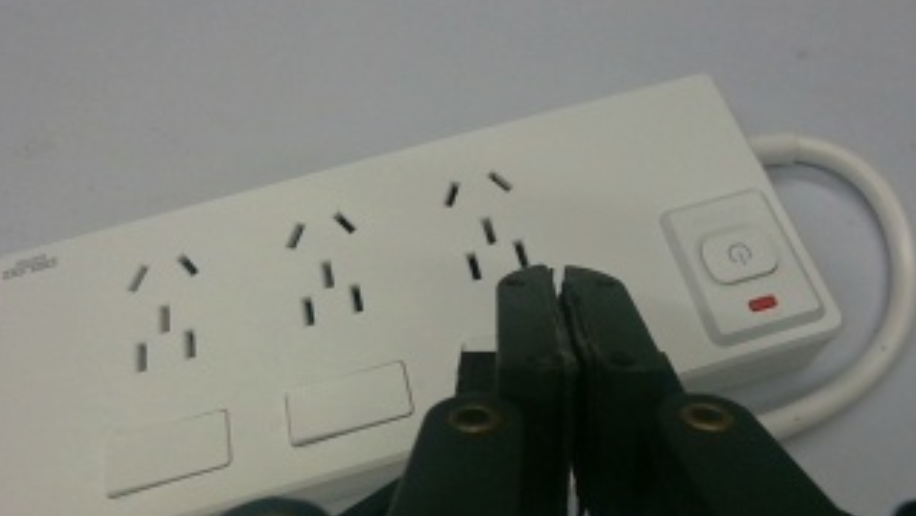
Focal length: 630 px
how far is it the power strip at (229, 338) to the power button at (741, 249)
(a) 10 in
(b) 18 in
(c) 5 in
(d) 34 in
(c) 5 in
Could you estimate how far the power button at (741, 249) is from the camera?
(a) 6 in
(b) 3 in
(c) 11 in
(a) 6 in
